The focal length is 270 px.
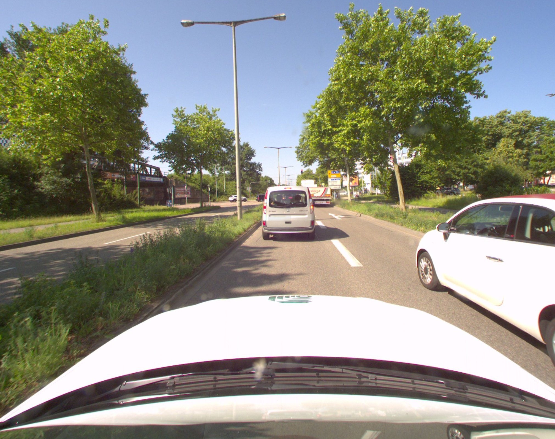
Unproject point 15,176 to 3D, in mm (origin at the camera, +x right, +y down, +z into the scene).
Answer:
(-24549, -4054, 25592)

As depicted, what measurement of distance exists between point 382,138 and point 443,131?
15.8 feet

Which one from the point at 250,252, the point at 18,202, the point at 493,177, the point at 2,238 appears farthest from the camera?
the point at 18,202

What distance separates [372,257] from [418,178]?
27956mm

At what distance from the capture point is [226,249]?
23.0 ft

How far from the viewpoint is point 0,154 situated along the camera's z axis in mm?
23787

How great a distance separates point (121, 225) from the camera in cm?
1551

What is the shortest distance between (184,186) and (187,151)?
96.6 ft

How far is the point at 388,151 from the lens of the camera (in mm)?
18207

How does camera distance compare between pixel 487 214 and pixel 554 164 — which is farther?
pixel 554 164

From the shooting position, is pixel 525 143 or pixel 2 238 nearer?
pixel 2 238

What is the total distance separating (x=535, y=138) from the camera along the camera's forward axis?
64.5 meters

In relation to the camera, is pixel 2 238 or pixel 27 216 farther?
pixel 27 216

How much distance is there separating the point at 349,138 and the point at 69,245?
24.2 m

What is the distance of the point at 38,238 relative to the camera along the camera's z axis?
1081 centimetres

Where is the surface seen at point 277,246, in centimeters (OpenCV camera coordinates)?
(1, 76, 783)

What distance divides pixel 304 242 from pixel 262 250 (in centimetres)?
163

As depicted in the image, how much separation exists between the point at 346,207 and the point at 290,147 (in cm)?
2878

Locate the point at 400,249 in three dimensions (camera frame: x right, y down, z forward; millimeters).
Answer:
(3283, 784, 7096)

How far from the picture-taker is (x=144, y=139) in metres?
17.5

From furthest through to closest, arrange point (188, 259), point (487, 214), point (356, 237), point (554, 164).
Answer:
point (554, 164), point (356, 237), point (188, 259), point (487, 214)

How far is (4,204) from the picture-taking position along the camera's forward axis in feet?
70.8

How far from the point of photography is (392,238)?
876 centimetres
